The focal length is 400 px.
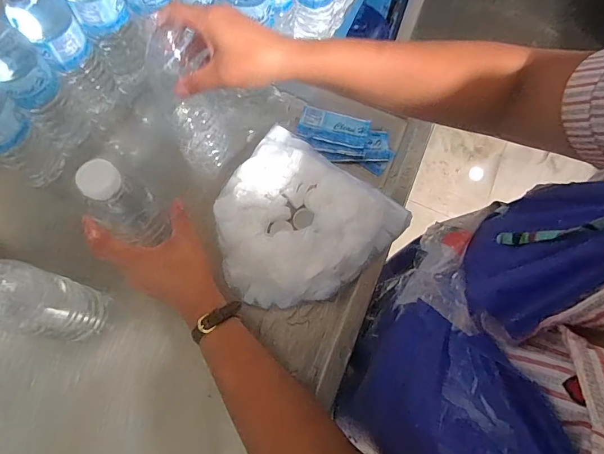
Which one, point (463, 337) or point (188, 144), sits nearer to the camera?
point (463, 337)

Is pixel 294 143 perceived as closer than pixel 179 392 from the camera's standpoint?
No

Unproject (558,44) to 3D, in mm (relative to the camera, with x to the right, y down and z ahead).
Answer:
(1176, -836, 1821)

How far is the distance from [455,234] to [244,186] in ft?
0.893

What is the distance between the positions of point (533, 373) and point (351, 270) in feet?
0.889

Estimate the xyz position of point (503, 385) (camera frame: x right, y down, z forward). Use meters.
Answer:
(0.111, 0.087, 0.219)

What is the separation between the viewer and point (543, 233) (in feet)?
0.864

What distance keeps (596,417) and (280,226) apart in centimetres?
40.8

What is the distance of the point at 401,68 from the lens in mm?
371

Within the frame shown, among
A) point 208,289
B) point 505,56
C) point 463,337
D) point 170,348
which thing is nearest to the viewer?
point 463,337

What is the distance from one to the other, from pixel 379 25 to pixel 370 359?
1202 mm

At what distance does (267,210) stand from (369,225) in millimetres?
130

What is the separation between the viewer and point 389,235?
49.5 cm

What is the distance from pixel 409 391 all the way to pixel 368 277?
0.229 metres

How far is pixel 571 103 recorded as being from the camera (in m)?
0.303

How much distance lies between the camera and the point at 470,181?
1474mm

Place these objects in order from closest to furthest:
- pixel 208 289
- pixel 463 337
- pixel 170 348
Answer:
1. pixel 463 337
2. pixel 208 289
3. pixel 170 348

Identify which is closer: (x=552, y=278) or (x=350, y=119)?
(x=552, y=278)

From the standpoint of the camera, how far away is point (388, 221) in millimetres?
493

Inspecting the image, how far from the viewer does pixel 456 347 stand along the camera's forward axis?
25.4 centimetres

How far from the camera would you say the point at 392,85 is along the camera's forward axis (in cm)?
37.7

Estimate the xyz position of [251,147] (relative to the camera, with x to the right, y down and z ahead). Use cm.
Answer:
(-7.3, -11.3, 56.9)

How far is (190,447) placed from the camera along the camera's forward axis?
43.3cm
